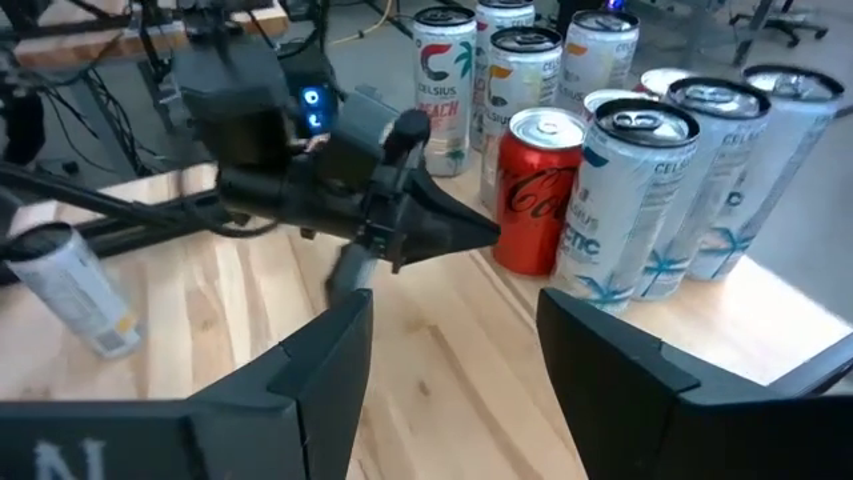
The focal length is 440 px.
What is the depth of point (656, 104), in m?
0.244
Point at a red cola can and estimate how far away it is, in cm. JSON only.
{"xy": [543, 138], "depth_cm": 28.3}
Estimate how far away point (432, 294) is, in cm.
53.6
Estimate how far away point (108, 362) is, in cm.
47.4
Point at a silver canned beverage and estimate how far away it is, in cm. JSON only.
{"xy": [445, 26], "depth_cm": 36.4}
